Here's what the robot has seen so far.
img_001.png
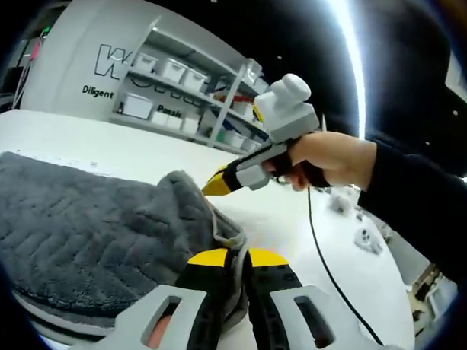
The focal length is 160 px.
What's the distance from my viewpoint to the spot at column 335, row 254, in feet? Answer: 0.8 feet
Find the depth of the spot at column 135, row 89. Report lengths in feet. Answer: 6.0 feet
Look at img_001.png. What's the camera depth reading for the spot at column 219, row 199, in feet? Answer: 1.1 feet
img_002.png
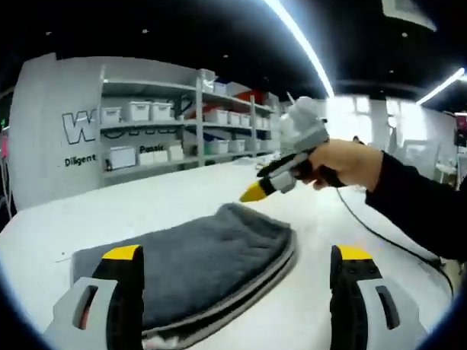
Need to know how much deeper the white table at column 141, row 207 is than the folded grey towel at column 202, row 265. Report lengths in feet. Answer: 0.8 feet
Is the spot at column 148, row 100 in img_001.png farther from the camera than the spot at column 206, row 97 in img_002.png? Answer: no
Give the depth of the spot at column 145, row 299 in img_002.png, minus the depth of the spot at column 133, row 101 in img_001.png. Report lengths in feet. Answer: -4.9 feet
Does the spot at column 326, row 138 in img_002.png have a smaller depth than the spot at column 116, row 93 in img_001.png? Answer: yes
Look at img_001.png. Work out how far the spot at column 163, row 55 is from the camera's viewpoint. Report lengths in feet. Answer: 5.8 feet
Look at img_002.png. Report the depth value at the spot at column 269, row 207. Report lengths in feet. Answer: 1.4 feet
